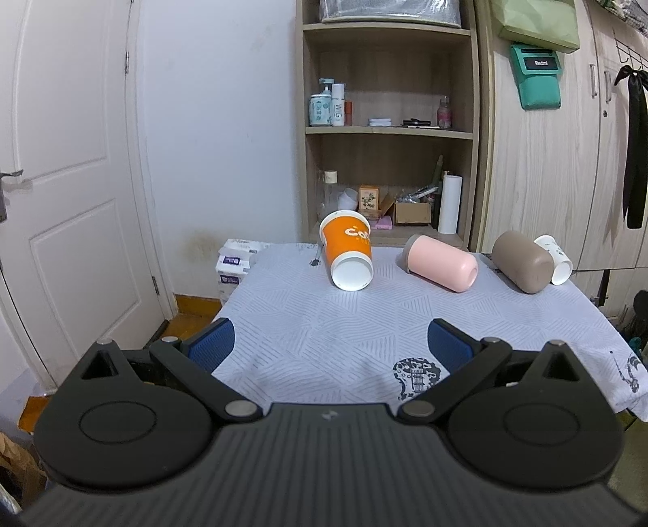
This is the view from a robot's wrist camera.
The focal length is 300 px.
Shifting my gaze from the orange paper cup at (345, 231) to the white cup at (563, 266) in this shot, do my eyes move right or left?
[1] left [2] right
2
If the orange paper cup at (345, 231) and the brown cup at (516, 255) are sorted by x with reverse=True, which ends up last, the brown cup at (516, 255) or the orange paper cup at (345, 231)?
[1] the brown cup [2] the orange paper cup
2
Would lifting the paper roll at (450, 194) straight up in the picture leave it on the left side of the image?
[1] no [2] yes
1
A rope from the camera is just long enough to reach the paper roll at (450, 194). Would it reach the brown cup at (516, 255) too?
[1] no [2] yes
2
